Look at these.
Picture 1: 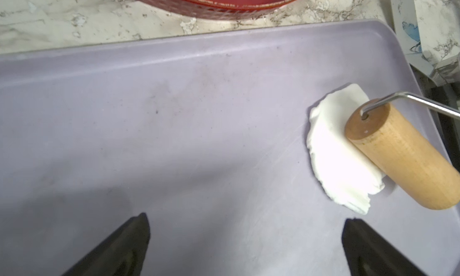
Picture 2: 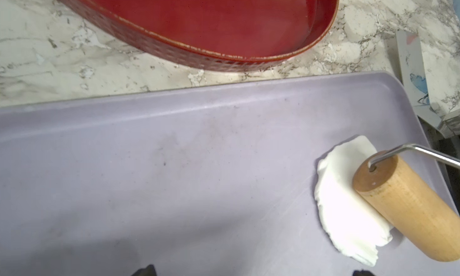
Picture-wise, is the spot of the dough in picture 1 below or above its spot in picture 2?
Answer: Above
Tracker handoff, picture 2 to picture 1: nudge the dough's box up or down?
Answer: Up
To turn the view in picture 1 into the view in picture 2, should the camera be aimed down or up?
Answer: Up
